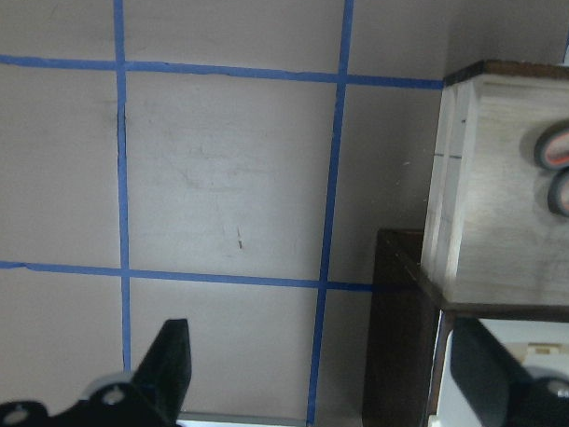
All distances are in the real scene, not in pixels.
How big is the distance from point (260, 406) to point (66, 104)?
1.424ft

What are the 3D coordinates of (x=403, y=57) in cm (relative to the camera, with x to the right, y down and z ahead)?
(12.7, -16.7, 46.6)

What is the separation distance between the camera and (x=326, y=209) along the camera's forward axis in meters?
0.506

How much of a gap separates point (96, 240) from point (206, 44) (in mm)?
259

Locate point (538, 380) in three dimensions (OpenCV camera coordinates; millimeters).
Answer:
(60, 39, 101)

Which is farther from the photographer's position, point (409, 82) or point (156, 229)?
point (156, 229)

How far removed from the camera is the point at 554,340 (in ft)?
0.916

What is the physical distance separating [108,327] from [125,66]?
314mm

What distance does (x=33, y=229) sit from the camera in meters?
0.518

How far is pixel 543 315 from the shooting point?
304 mm

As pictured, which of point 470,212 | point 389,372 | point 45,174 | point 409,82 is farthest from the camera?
point 45,174

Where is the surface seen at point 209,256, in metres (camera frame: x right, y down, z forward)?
(-0.090, 0.052, 0.522)

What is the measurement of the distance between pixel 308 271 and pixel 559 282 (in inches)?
10.13

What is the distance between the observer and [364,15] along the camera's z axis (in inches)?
17.99

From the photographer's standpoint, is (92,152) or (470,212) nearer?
(470,212)

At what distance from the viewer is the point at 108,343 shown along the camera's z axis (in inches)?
21.67

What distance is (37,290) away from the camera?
0.536m

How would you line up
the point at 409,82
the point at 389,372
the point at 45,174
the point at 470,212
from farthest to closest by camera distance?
the point at 45,174 → the point at 409,82 → the point at 389,372 → the point at 470,212

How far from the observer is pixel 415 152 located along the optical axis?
1.606 ft

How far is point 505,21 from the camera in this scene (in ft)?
1.497

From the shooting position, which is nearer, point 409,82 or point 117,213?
point 409,82

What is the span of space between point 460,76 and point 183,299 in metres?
0.390

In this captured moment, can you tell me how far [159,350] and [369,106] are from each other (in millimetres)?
410
